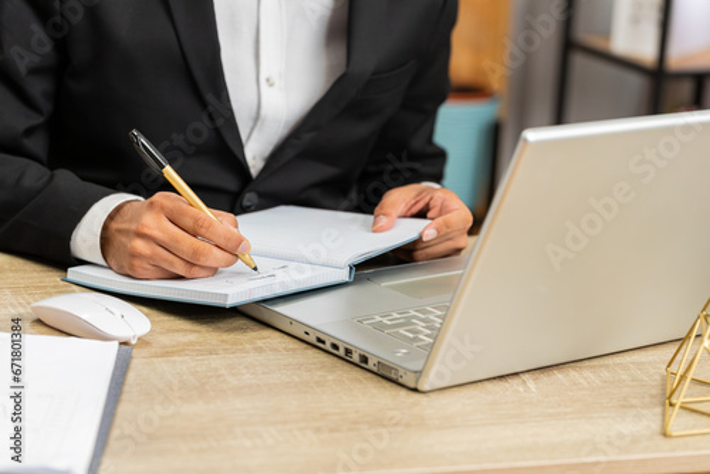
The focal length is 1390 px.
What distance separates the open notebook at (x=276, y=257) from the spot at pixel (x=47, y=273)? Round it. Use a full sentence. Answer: The distance separating the open notebook at (x=276, y=257) and the spot at pixel (x=47, y=273) is roughly 0.18 metres.
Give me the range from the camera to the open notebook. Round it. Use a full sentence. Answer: Judging by eye, the open notebook is 1.04 metres from the camera.
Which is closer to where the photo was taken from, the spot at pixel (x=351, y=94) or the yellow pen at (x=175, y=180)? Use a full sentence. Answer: Comparing the spot at pixel (x=351, y=94) with the yellow pen at (x=175, y=180), the nearer to the camera is the yellow pen at (x=175, y=180).
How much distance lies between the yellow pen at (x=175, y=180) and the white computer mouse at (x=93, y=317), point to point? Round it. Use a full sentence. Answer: From the yellow pen at (x=175, y=180) to the white computer mouse at (x=93, y=317) it is 0.13 metres.
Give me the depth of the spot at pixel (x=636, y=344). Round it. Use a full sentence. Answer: The spot at pixel (x=636, y=344) sits 0.94 metres from the camera.
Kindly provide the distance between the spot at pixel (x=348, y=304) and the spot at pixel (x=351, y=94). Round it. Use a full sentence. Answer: The spot at pixel (x=348, y=304) and the spot at pixel (x=351, y=94) are 0.32 metres apart.
